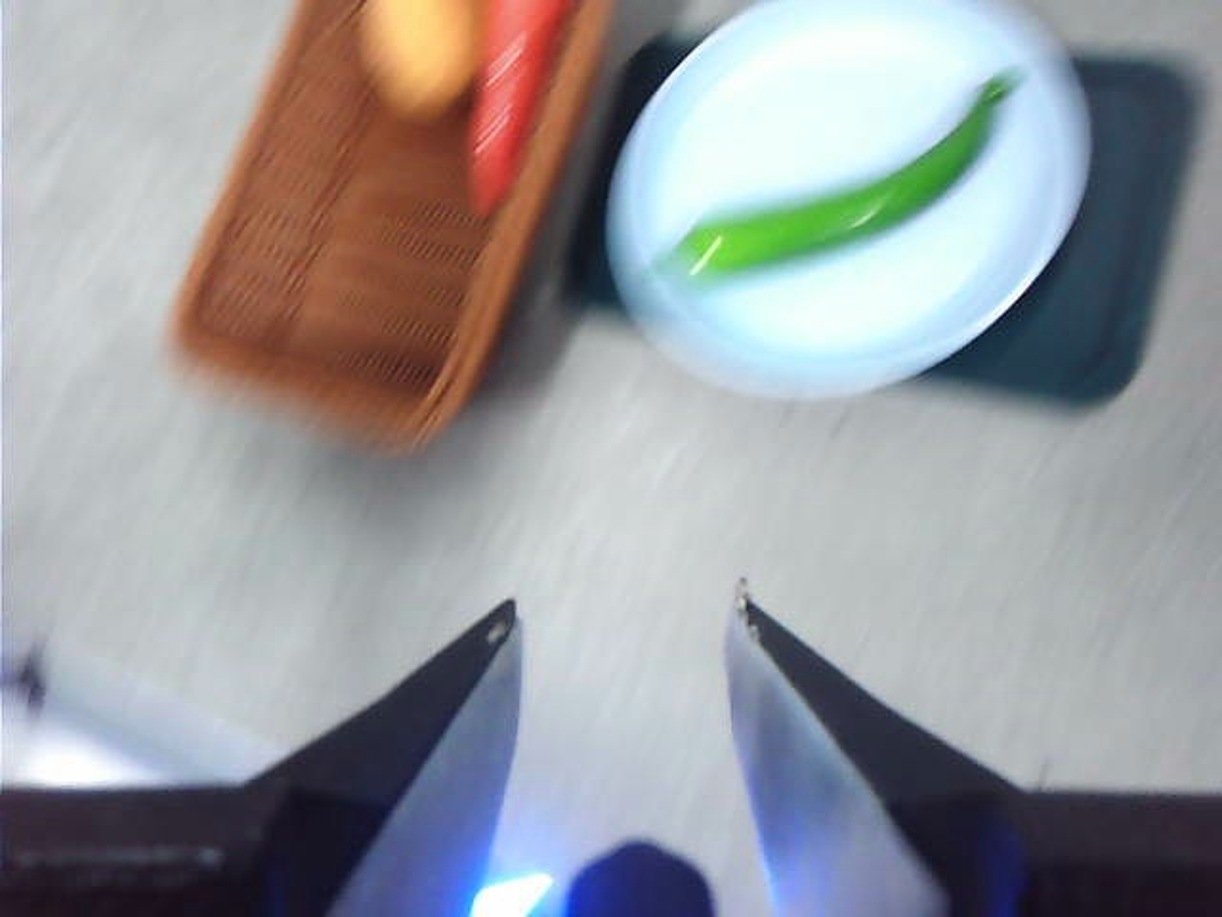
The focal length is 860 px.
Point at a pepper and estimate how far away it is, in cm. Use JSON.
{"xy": [749, 239], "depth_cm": 38.5}
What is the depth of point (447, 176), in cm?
48.7
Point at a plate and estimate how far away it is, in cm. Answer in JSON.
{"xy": [808, 96], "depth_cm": 41.5}
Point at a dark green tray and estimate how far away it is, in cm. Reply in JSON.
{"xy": [1066, 342], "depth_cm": 35.9}
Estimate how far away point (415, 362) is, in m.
0.468
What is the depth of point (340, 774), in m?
0.080
